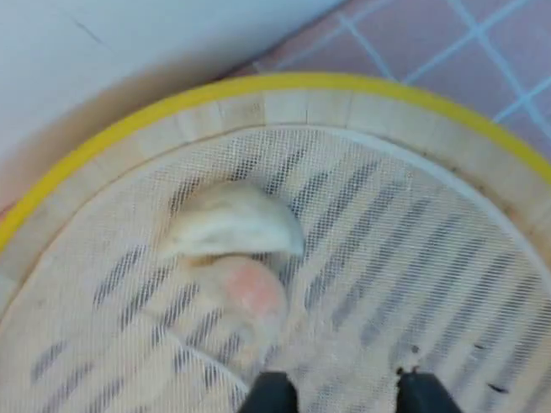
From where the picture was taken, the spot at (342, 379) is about 11.5 in away.
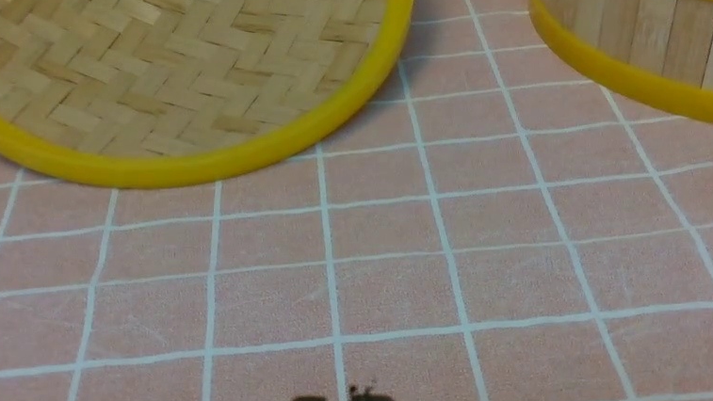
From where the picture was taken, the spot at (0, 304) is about 12.7 in away.
